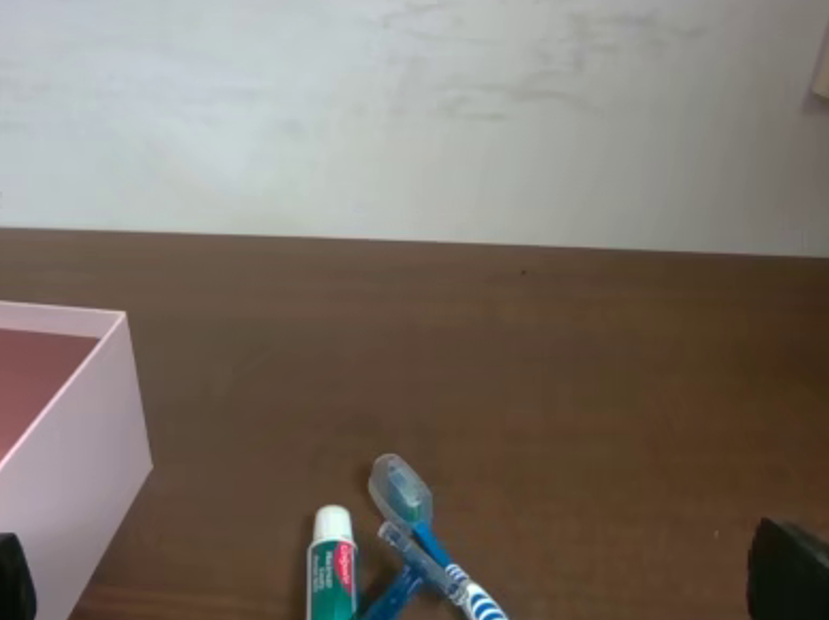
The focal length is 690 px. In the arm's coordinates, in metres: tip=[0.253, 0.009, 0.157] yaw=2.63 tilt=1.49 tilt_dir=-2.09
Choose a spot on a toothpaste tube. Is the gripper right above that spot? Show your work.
Toothpaste tube: at (333, 595)
Spot straight below the gripper: below the picture
Gap right in the picture ≈ -0.007 m
Gap up in the picture ≈ 0.115 m
Picture right, in the arm's axes = (cos(yaw), sin(yaw)) = (cos(2.63), sin(2.63)) = (-0.872, 0.490)
Picture up, in the arm's axes = (-sin(yaw), cos(yaw)) = (-0.490, -0.872)
Move = gap right * picture right + gap up * picture up = -0.007 * (-0.872, 0.490) + 0.115 * (-0.490, -0.872) = (-0.050, -0.104) m
Goal = tip + move = (0.253, 0.009) + (-0.050, -0.104) = (0.203, -0.095) m
Distance to move = sqrt((-0.050)^2 + (-0.104)^2) = 0.115 m
Lined up (within 0.02 m)? 0.115 >= 0.02, so no
